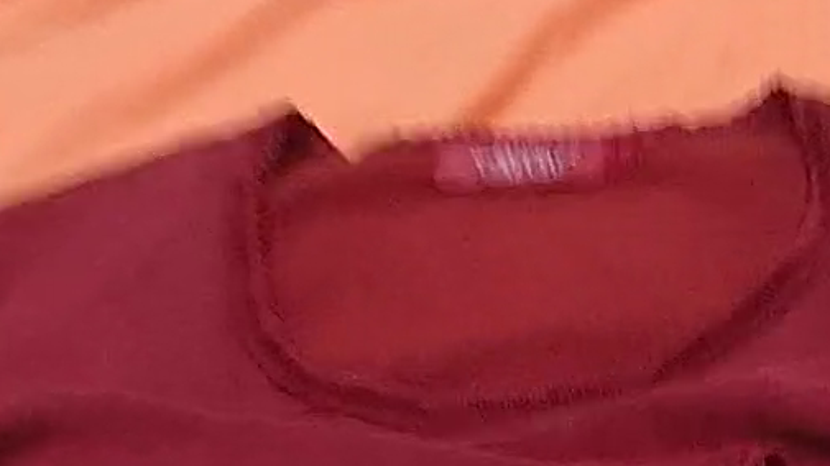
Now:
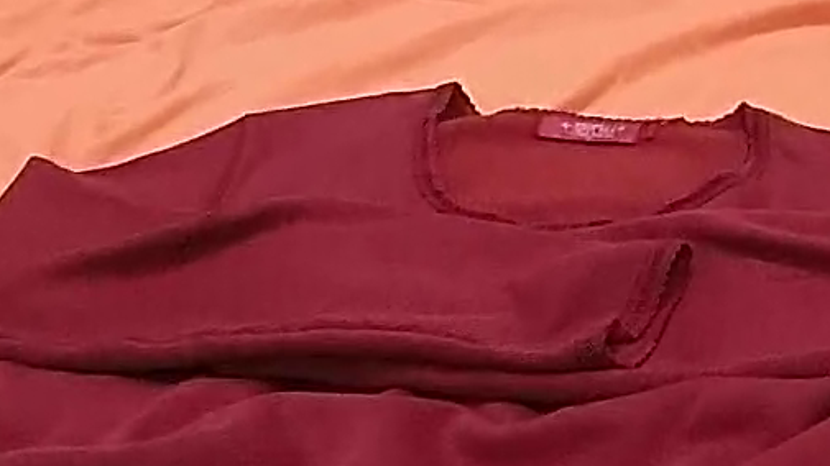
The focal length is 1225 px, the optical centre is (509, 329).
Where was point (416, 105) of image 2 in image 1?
[230, 161]
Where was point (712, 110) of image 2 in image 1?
[722, 95]
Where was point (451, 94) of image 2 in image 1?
[286, 129]
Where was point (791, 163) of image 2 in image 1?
out of view
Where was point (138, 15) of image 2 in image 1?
out of view
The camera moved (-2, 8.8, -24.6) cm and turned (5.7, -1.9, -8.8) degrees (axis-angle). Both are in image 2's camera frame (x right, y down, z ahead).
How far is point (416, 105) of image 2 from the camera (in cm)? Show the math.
In image 1: (230, 161)
Lens distortion: small
Without the rotation = (230, 161) rotated by (-5.7, 1.9, 8.8) degrees = (294, 247)
Disparity in y = 247 - 105 = 142 px
Pixels from centre = 247 - 329 = -82 px
Depth = (focal length * move down - pixels from centre * move ahead) / disparity = (1225 * 8.8 - (-82) * (-24.6)) / 142 = (10780 - 2017.2) / 142 = 8762.8 / 142 = 61.7 cm
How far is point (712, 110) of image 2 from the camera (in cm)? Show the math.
In image 1: (722, 95)
Lens distortion: small
Without the rotation = (722, 95) rotated by (-5.7, 1.9, 8.8) degrees = (785, 256)
Disparity in y = 256 - 110 = 146 px
Pixels from centre = 256 - 329 = -73 px
Depth = (focal length * move down - pixels from centre * move ahead) / disparity = (1225 * 8.8 - (-73) * (-24.6)) / 146 = (10780 - 1795.8) / 146 = 8984.2 / 146 = 61.5 cm
